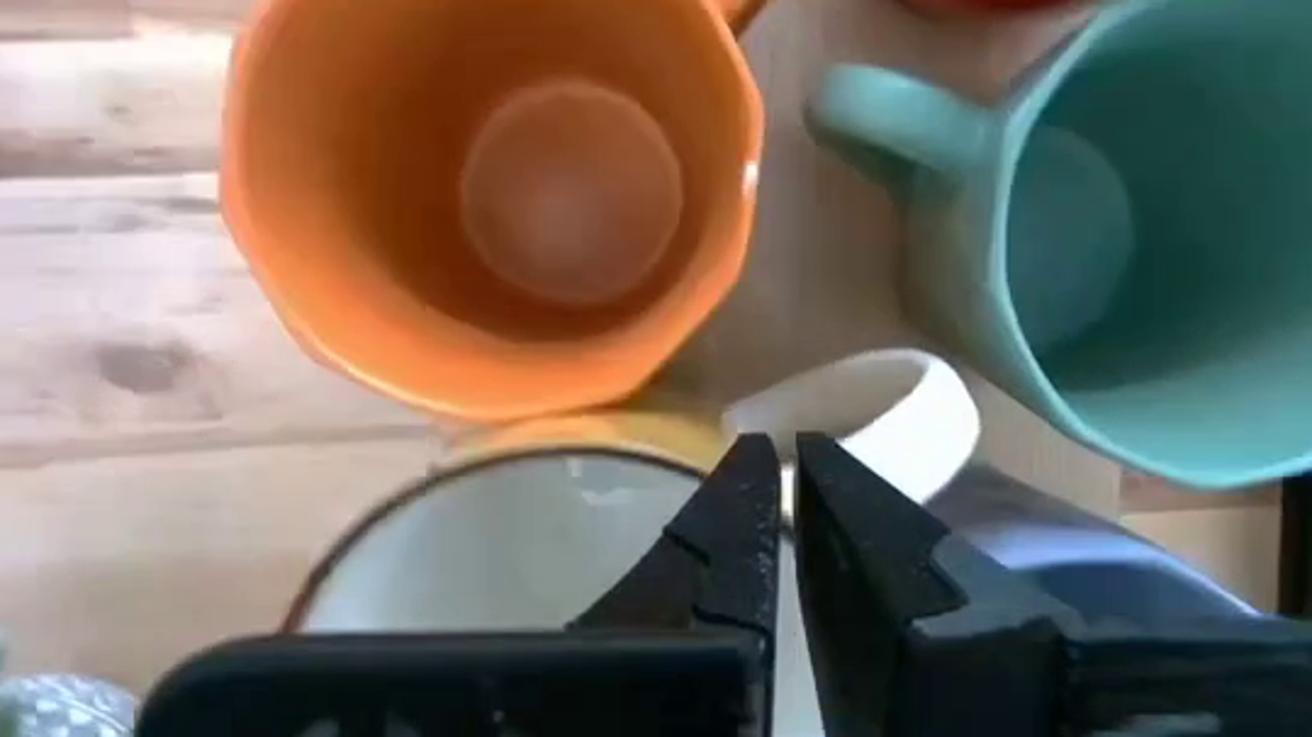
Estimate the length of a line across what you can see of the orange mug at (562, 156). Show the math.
Physical span ~ 8.7 cm
Edge pixels: (225, 156), (760, 156)
Apparent span = 760 - 225 = 535 px
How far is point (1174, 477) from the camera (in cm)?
13.7
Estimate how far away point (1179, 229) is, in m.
0.20
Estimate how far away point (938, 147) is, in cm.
14.4
